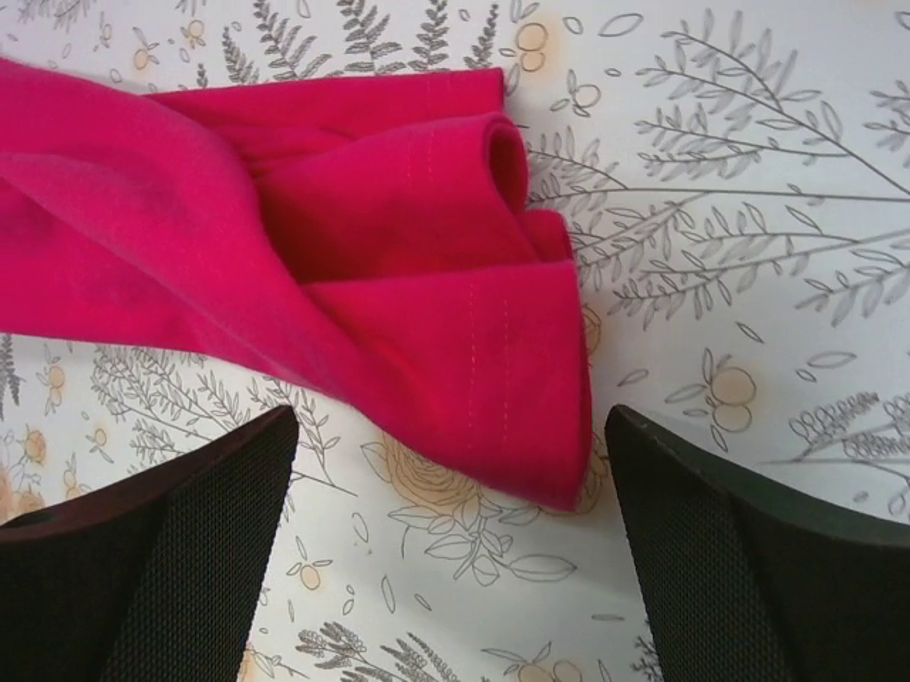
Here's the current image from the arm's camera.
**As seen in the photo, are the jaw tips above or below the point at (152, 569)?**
Above.

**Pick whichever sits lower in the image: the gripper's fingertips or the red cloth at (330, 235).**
The gripper's fingertips.

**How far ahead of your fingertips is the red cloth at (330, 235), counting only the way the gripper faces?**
4.4 cm.

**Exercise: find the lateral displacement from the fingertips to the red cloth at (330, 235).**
3.4 cm to the left.

